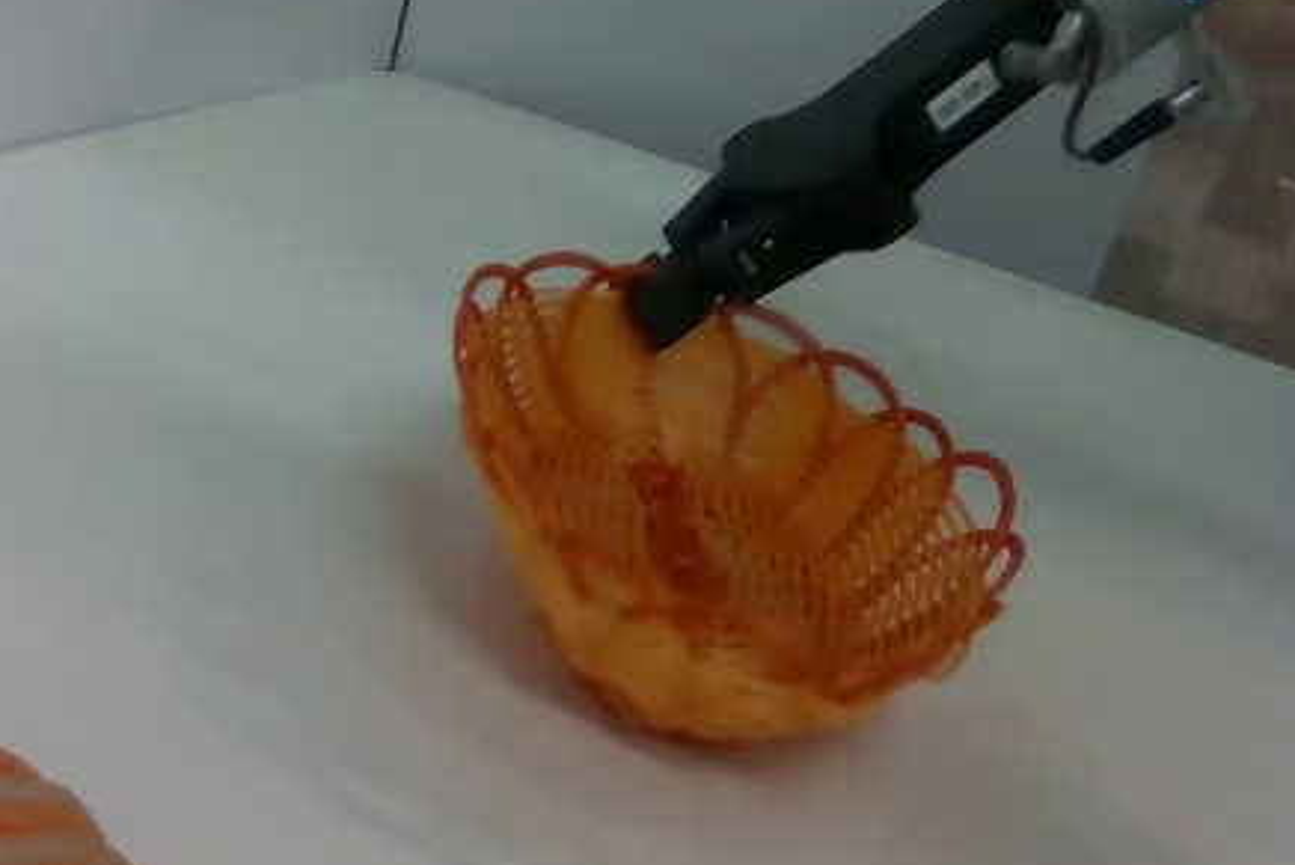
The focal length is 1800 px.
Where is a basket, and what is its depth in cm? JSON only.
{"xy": [752, 554], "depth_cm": 44.9}
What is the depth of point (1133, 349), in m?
0.743
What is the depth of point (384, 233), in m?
0.666
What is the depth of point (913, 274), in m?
0.777
